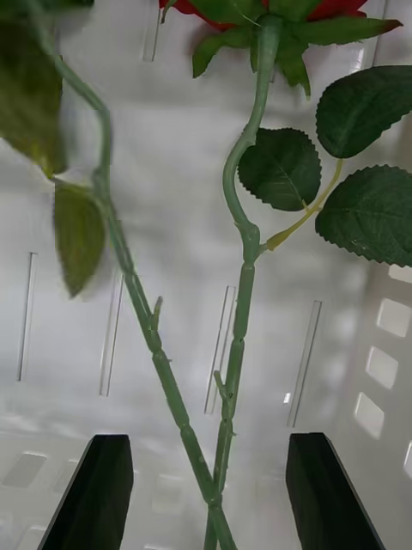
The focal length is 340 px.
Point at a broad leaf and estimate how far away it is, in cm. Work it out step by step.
Location: (287, 168)
Edge pixels: (251, 147), (318, 189)
Span in the image = √((318 − 251)² + (189 − 147)²) = 79 px
True span ≈ 3.4 cm
Depth = focal length × true span / span in the image = 340 × 3.4 / 79 = 14.6 cm
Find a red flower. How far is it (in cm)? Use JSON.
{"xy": [326, 9], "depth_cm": 13.0}
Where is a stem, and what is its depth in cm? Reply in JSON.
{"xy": [269, 31], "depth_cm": 12.6}
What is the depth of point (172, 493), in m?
0.177
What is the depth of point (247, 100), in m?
0.168
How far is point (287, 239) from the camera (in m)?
0.178
